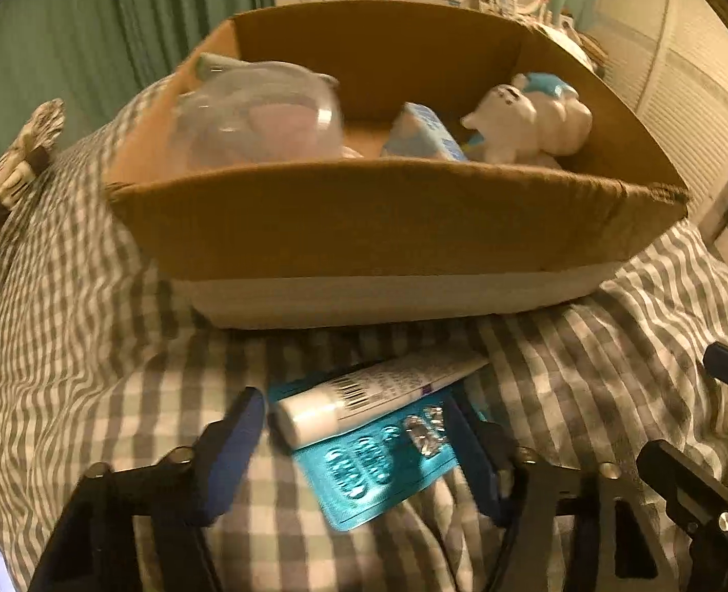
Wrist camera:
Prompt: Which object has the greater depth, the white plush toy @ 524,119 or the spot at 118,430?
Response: white plush toy @ 524,119

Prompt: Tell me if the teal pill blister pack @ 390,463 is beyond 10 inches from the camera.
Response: no

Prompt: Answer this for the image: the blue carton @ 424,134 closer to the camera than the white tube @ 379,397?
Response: no

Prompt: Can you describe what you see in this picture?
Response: I see a white tube lying on a teal blister pack on a checkered cloth between my gripper's fingers, with an open cardboard box behind them holding a clear container, a blue and white item and a white animal figure.

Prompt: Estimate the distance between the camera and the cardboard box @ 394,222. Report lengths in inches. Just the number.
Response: 2.9

